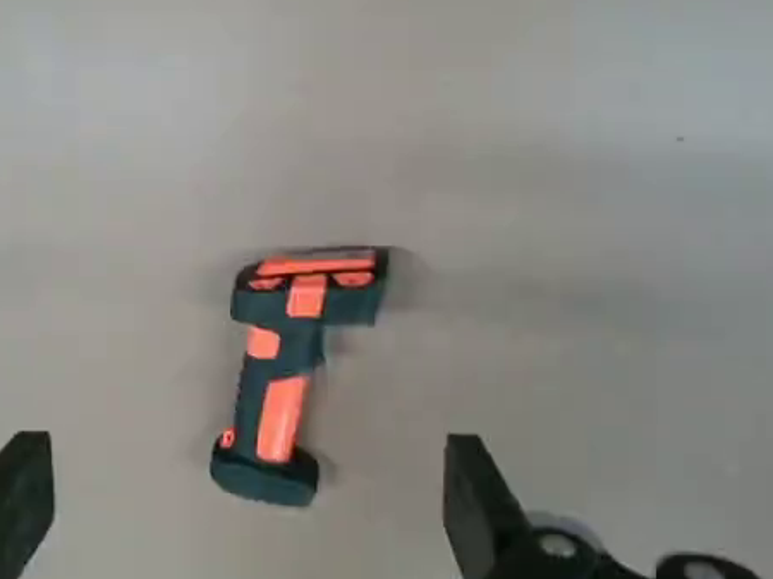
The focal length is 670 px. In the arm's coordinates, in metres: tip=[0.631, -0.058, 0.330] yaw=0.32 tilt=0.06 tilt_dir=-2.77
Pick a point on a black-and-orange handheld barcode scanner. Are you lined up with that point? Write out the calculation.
Black-and-orange handheld barcode scanner: at (298, 294)
Going straight down, the gripper lands at: (312, 239)
Offset right in the picture ≈ -0.007 m
Offset up in the picture ≈ -0.027 m
Picture right, in the arm's axes = (cos(yaw), sin(yaw)) = (cos(0.32), sin(0.32)) = (0.949, 0.315)
Picture up, in the arm's axes = (-sin(yaw), cos(yaw)) = (-0.315, 0.949)
Move = offset right · picture right + offset up · picture up = -0.007 · (0.949, 0.315) + (-0.027) · (-0.315, 0.949) = (0.002, -0.028) m
New position = tip + move = (0.631, -0.058) + (0.002, -0.028) = (0.633, -0.086) m
Length of the move = √(0.002² + (-0.028)²) = 0.028 m
Lined up (within 0.02 m)? 0.028 ≥ 0.02, so no
